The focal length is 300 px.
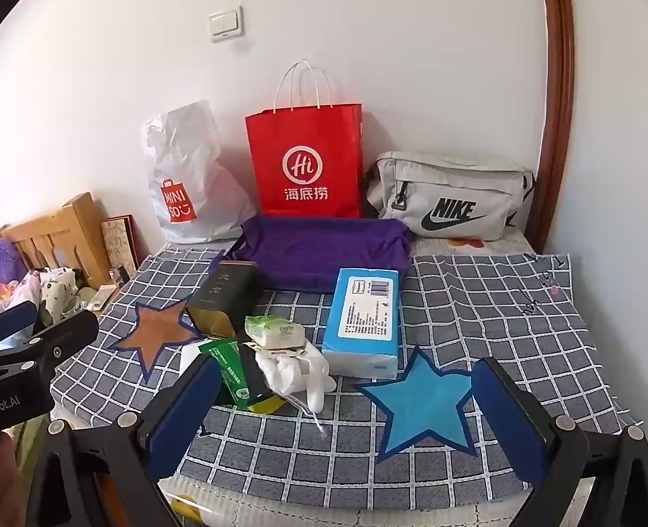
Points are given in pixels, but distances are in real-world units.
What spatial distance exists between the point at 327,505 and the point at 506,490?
19.2 centimetres

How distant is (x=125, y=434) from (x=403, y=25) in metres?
0.757

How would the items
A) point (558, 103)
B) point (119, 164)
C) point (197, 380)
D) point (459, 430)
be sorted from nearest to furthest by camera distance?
point (197, 380), point (459, 430), point (558, 103), point (119, 164)

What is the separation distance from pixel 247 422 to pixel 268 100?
66.7 centimetres

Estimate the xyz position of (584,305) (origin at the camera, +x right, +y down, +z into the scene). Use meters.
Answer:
(0.585, 0.092, 0.470)

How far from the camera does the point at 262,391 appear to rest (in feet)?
0.955

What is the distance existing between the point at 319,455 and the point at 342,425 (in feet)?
0.150

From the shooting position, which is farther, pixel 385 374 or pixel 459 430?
pixel 385 374

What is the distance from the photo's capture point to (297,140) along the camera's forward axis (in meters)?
0.566

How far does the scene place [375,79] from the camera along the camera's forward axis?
575mm

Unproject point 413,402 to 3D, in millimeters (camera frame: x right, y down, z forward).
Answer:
(104, 165, 311)

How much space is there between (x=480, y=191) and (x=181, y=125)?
2.057ft

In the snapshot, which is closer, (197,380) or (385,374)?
(197,380)

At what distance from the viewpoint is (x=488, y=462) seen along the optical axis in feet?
0.756

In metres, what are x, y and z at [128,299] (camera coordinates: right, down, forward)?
(-0.410, 0.070, 0.516)

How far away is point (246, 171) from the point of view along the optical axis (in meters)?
0.745

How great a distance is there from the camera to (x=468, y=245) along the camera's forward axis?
0.584m

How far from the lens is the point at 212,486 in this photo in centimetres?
24.1

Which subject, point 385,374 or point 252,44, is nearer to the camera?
point 385,374

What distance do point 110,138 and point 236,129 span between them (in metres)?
0.487

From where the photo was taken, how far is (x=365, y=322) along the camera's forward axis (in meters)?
0.358

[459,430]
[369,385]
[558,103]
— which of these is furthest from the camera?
[558,103]

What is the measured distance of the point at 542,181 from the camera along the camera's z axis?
1.967 ft
